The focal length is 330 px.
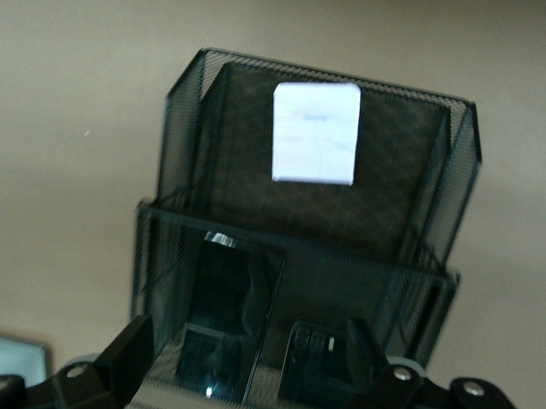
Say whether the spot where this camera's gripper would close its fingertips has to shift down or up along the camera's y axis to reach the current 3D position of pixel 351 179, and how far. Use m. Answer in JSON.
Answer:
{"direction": "up", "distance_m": 0.083}

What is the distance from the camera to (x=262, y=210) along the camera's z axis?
0.404 meters

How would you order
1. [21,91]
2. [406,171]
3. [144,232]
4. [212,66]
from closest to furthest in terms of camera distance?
[144,232] < [212,66] < [406,171] < [21,91]

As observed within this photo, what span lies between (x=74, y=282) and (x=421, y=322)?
45.7 centimetres

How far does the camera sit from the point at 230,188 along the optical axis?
40.3cm

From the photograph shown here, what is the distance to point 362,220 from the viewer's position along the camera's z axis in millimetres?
389

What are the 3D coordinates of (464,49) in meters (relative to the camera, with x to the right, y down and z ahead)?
(0.194, -0.160, 0.335)

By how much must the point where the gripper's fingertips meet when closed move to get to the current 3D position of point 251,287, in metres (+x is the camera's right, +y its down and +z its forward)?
(-0.009, 0.009, 0.115)

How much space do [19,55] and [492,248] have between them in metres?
0.615

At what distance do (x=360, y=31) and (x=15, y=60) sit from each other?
416 millimetres

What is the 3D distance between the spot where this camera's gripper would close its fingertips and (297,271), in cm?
11.2

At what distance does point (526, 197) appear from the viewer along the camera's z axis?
0.360 metres

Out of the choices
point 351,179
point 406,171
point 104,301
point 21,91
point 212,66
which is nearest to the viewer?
point 351,179

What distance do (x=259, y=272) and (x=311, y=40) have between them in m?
0.252

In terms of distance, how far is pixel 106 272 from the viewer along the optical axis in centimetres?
46.0

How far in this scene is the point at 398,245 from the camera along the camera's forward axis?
1.273ft

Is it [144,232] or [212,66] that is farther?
[212,66]

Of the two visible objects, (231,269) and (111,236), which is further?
(111,236)

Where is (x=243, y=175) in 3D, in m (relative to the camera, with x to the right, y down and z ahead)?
(-0.038, -0.036, 0.397)

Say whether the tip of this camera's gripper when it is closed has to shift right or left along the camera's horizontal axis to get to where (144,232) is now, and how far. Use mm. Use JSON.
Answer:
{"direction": "left", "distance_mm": 97}

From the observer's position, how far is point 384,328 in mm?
365

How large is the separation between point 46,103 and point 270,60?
0.293 meters

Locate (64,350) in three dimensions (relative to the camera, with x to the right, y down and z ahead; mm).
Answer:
(-325, 224, 505)

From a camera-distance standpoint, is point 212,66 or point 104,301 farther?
point 104,301

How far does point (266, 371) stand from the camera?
29.7cm

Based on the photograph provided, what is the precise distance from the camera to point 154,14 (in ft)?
1.217

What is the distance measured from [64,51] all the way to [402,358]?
19.66 inches
